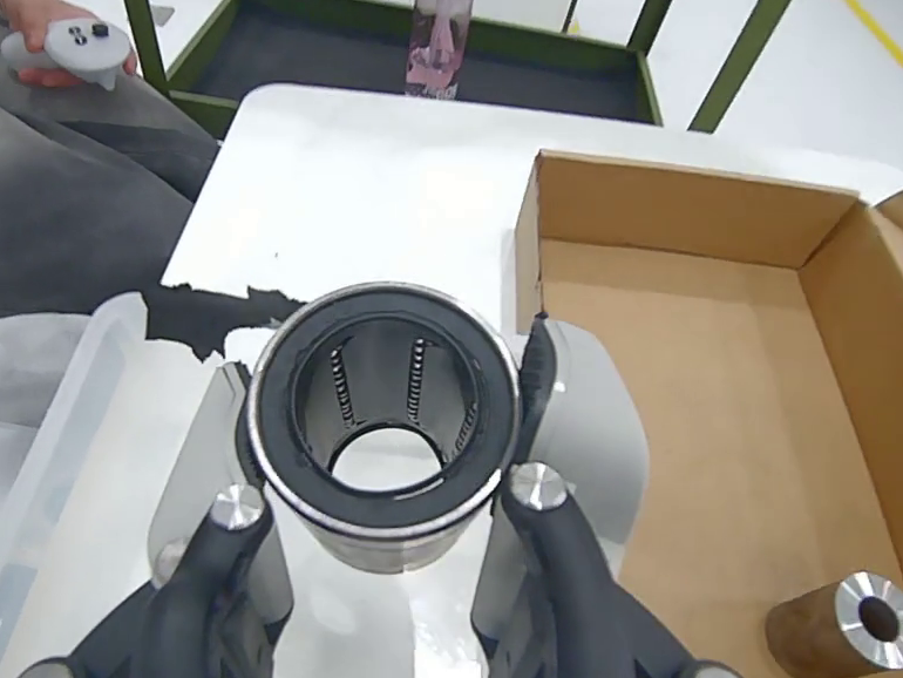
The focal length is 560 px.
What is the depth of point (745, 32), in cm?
52.2
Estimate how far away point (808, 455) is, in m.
0.31
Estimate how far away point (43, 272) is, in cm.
44.4
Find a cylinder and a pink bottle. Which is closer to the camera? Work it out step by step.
Cylinder: pixel (844, 629), depth ≈ 21.5 cm
Pink bottle: pixel (442, 12), depth ≈ 69.9 cm
Comparison: 21.5 < 69.9
Closer: cylinder
